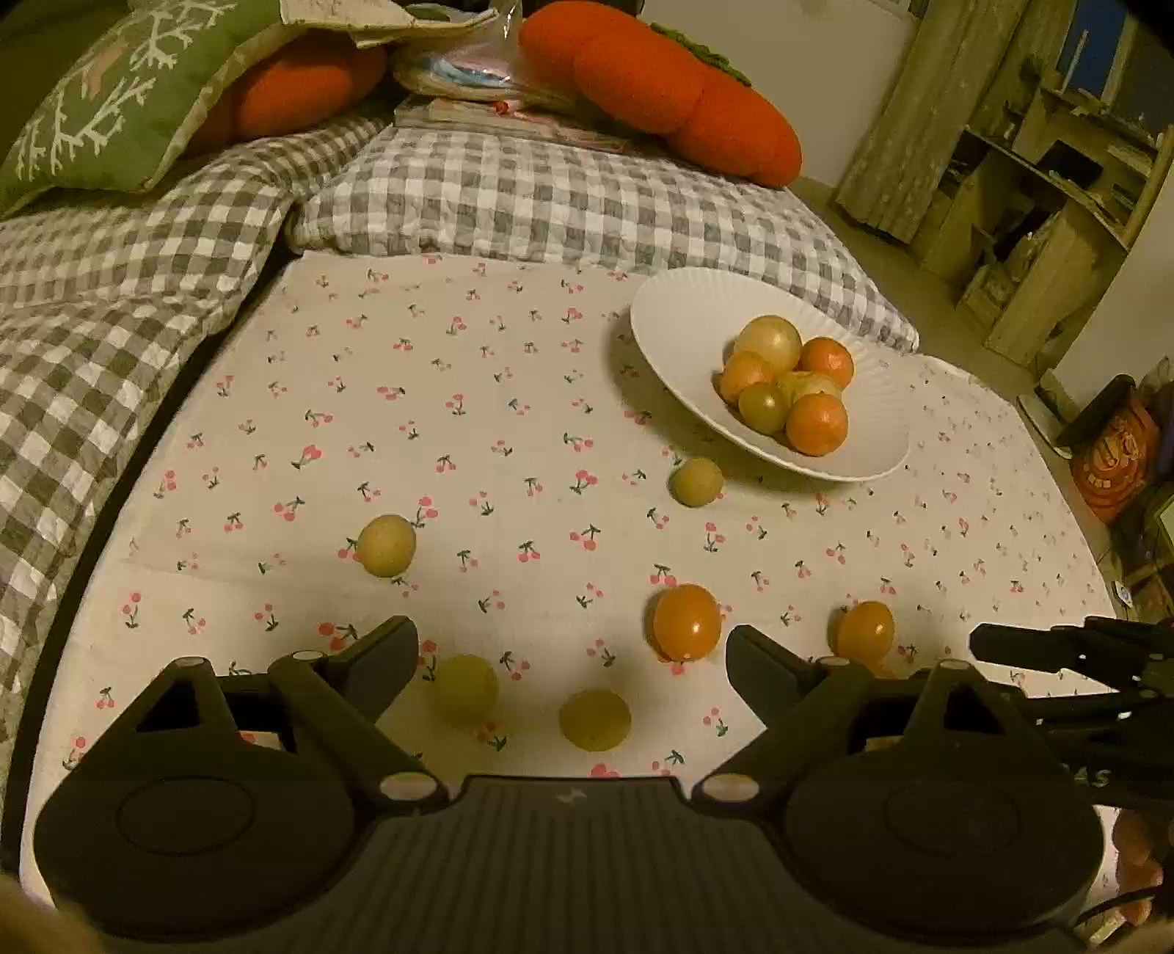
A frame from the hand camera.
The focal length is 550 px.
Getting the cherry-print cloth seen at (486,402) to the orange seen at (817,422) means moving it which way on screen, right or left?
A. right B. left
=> A. right
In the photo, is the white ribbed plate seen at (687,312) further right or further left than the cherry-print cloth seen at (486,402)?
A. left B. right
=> B. right
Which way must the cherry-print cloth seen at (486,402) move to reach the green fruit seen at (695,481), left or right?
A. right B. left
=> A. right
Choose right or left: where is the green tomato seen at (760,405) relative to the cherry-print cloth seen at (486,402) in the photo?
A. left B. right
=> B. right
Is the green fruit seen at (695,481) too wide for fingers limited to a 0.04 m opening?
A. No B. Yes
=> A. No
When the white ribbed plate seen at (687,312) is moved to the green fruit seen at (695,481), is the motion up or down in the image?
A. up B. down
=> B. down
